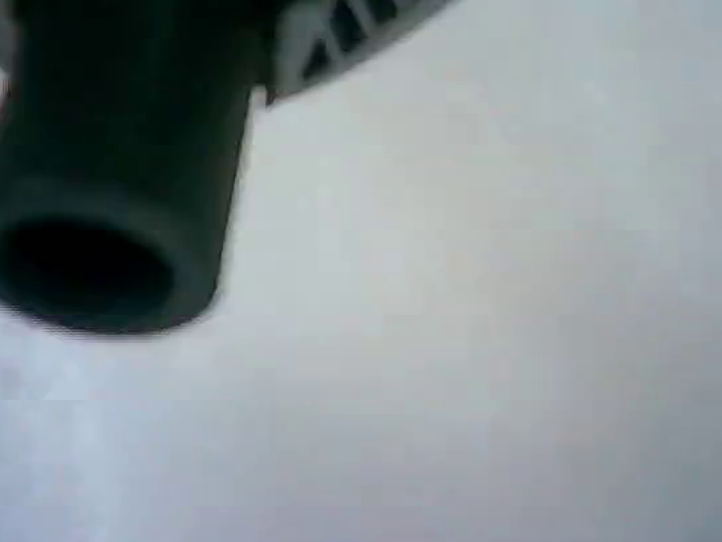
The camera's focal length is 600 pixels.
distance camera the point at (591, 282)
In centimetres, please. 18.8 cm.
Report the depth value at the point at (251, 296). In centimetres, please. 20.0 cm.
Can you tell how far the point at (619, 343) is from the camera in centimetres? 19.5 cm.
From the camera's point of view, is the point at (632, 87) more than 31 cm away? Answer yes or no. No.
What's the spatial distance between the point at (560, 132) and the point at (251, 296) in centimetres? 11.0 cm.
How far is the point at (559, 102) from me, looking through this camera in centimetres? 16.8 cm.
